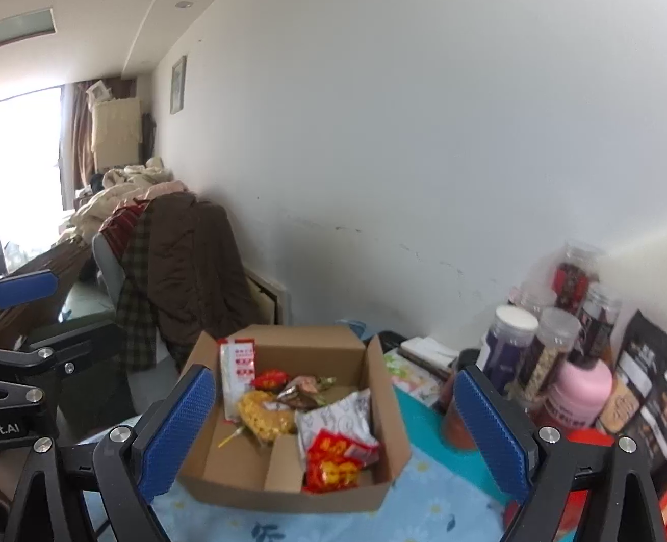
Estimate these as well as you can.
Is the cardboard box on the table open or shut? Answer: The cardboard box is open.
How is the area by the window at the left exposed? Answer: Overexposed, washed out to white
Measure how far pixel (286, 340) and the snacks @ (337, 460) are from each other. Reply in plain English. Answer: roughly 23.4 cm
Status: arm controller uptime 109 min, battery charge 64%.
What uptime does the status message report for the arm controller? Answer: 109 min
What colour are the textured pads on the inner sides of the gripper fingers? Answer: The pads are blue.
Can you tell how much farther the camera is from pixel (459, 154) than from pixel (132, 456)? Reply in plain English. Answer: Around 45.1 cm, I think.
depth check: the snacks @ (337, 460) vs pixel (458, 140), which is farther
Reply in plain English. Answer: Pixel (458, 140).
